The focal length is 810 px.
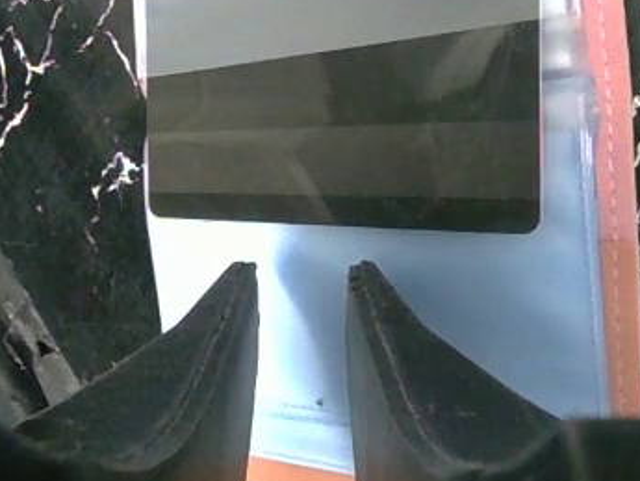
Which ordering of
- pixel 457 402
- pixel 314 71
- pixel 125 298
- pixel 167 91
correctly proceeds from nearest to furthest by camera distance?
pixel 457 402 → pixel 314 71 → pixel 167 91 → pixel 125 298

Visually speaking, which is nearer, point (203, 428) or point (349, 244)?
point (203, 428)

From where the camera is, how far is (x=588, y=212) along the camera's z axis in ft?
0.440

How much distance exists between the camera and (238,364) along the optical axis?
12.8 cm

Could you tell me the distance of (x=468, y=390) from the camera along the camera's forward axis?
0.089 meters

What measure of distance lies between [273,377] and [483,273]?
52 mm

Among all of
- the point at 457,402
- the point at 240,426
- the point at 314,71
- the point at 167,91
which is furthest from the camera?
the point at 167,91

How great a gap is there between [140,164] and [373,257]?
69 mm

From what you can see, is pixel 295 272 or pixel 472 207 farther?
pixel 295 272

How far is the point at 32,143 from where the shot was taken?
0.212m

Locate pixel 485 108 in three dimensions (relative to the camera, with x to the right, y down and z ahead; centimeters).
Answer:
(2.8, -2.3, 13.8)

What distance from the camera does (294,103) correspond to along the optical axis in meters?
0.158

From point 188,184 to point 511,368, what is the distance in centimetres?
7.9

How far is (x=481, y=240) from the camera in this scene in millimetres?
143

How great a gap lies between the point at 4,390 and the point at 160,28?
0.419 feet

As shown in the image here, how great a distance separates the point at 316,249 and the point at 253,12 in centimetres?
5.0

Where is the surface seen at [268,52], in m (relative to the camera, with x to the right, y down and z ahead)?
(-0.011, -0.038, 0.160)

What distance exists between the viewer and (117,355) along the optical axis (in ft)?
0.679

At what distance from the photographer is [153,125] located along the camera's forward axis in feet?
0.595

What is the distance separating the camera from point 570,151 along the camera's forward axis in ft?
0.437

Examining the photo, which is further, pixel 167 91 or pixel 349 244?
pixel 167 91

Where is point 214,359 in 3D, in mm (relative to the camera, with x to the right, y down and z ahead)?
(-13, 14, 100)

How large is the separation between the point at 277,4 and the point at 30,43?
84 millimetres
